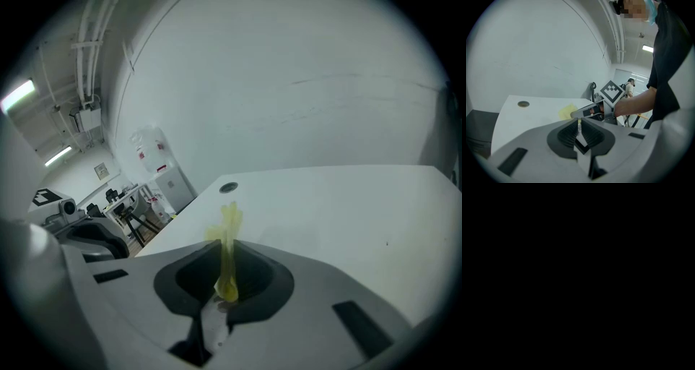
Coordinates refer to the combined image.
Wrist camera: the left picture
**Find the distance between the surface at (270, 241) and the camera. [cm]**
about 15.8 cm

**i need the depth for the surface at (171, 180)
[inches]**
about 39.6 in

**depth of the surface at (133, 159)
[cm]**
about 166.6 cm

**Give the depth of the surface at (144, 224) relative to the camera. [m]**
about 1.087 m

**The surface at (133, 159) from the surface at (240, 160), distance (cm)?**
about 219.3 cm

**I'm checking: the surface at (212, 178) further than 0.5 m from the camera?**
yes

